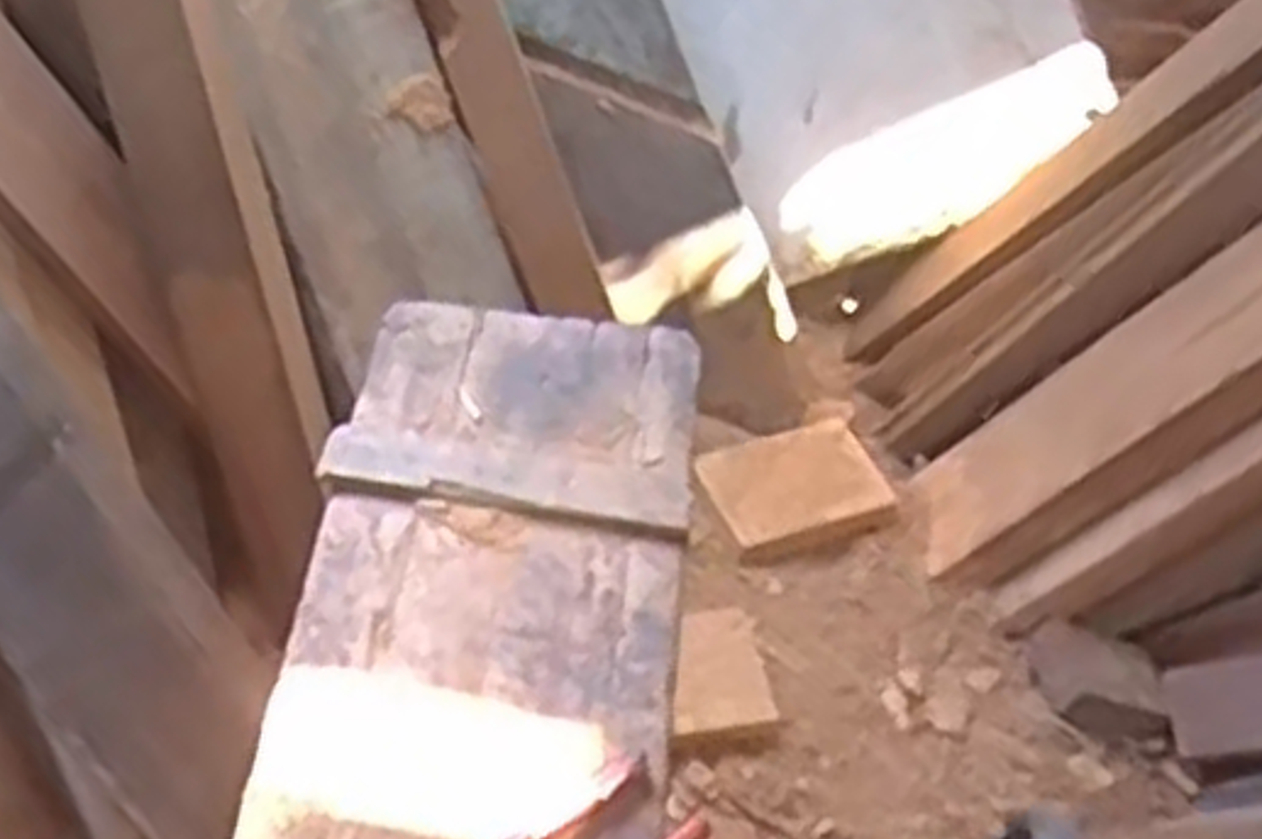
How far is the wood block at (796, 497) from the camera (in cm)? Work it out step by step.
Endpoints: (716, 514), (878, 466)
Physical span ≈ 15.6 cm
Apparent span = √((878 - 716)² + (514 - 466)²) = 169 px
Focal length ≈ 1580 px
Distance = focal length · physical span / apparent span = 1580 · 15.6 / 169 = 145.8 cm
